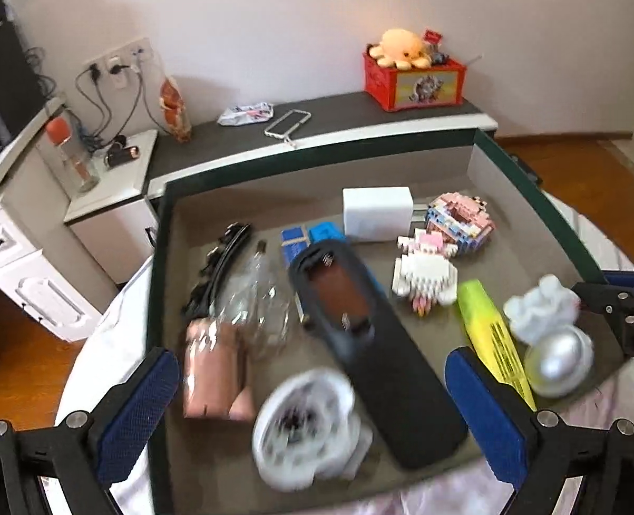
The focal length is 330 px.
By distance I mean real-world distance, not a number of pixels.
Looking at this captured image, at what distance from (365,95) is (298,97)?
0.248m

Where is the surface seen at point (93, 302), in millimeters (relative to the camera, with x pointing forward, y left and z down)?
(864, 720, 146)

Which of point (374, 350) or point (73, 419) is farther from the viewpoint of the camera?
point (374, 350)

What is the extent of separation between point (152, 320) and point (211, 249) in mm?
103

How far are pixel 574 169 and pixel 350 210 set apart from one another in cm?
198.0

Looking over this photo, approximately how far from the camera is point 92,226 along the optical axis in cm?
81.4

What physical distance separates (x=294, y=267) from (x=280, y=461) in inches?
4.42

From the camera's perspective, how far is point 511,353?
16.9cm

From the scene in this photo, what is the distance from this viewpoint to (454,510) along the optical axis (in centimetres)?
12.9

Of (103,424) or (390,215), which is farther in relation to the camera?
(390,215)

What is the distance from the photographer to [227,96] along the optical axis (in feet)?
3.335

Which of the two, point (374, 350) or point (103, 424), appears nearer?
point (103, 424)

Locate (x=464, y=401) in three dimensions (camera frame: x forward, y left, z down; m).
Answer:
(0.090, -0.048, 0.047)

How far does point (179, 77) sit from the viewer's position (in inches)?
35.64

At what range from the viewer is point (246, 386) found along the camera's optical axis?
0.160m

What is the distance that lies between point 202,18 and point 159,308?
1.027 m

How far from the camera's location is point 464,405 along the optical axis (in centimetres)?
9.0

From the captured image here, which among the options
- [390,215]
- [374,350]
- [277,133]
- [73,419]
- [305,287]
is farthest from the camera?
[277,133]

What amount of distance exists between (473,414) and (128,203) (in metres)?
0.944

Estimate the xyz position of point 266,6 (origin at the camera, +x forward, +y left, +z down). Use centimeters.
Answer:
(80.1, 15.5, -80.3)

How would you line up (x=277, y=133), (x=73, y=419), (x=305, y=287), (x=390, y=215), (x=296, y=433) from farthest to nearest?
(x=277, y=133), (x=390, y=215), (x=305, y=287), (x=296, y=433), (x=73, y=419)

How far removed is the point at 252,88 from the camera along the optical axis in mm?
1022

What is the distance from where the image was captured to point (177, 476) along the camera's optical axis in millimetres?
123
